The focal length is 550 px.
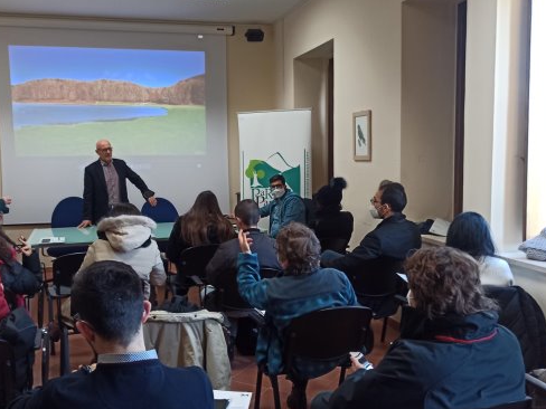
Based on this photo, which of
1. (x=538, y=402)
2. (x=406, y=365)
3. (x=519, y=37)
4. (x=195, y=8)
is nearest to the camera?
(x=406, y=365)

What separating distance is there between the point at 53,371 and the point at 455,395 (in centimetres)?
275

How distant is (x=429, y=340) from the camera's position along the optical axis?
1.58 m

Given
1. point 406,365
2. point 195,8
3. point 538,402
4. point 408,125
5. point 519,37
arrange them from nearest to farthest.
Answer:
point 406,365, point 538,402, point 519,37, point 408,125, point 195,8

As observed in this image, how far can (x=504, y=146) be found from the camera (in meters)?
3.37

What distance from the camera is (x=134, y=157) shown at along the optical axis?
6.70 meters

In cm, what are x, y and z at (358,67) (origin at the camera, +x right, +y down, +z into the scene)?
(76, -123, 503)

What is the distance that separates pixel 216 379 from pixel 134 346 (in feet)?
4.11

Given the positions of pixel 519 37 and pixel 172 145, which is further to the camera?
pixel 172 145

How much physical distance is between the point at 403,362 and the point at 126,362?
2.52 feet

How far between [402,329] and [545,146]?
213 centimetres

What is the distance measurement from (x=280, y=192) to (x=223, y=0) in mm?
2360

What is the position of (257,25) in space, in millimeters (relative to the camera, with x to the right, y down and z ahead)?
(-197, -2291, 7076)

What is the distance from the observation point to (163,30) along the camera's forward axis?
6.68 m

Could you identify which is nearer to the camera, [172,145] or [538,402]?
[538,402]

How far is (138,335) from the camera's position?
4.15 feet

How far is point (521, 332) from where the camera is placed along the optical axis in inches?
109

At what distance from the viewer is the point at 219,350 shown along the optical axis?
242 cm

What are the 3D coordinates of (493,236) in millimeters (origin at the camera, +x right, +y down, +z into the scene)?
(1333, 194, 3440)

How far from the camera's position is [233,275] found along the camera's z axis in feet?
10.7

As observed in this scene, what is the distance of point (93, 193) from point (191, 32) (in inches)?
104

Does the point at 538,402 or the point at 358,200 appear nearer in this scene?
the point at 538,402

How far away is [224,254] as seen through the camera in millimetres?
3312
